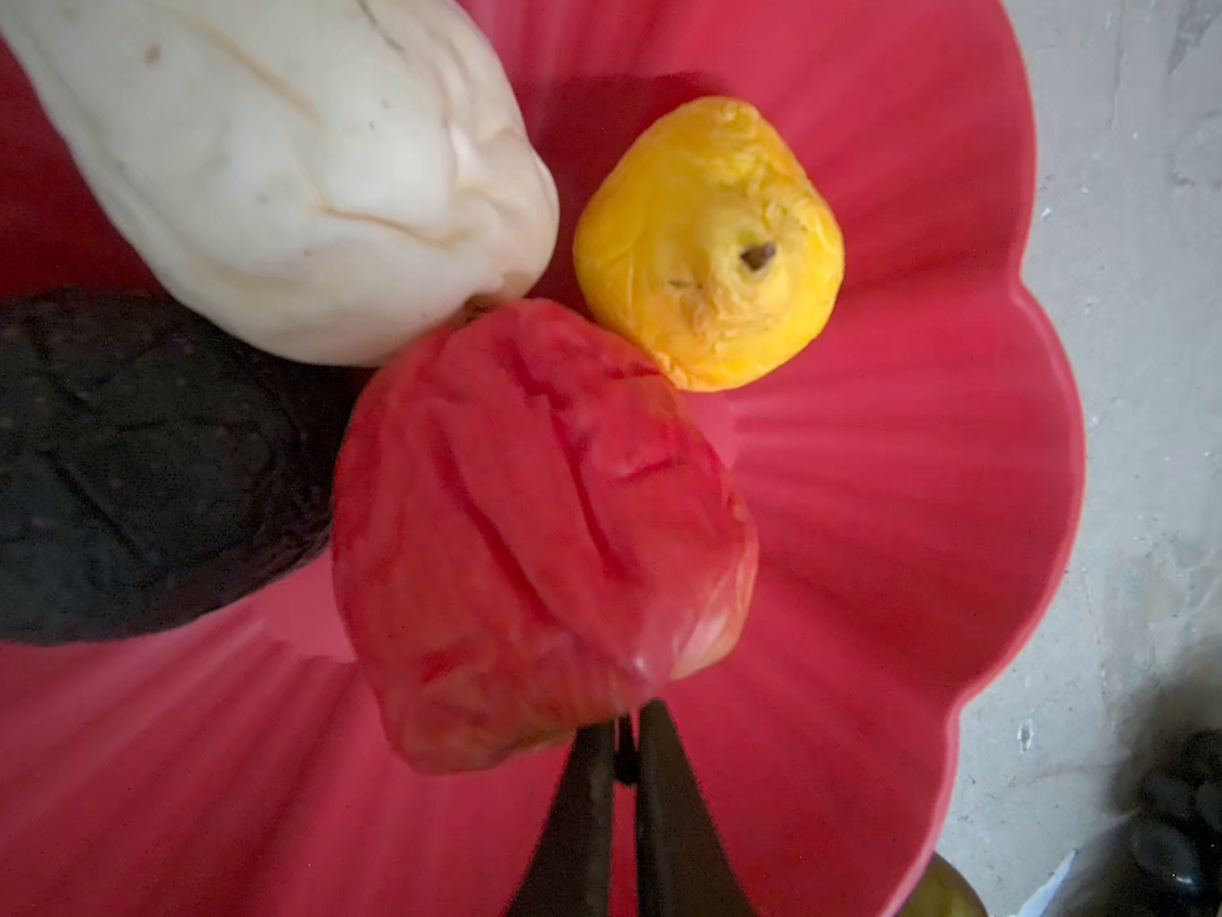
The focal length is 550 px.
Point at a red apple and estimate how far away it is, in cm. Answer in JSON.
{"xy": [539, 525], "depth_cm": 7.8}
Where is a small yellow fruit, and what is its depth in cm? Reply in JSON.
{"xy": [709, 239], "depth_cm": 9.4}
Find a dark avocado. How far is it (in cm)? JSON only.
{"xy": [61, 466], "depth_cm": 7.7}
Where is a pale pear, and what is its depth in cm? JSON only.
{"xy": [272, 138], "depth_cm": 6.8}
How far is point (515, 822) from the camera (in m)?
0.134
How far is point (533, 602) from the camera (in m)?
0.076
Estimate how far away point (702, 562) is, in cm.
8.2
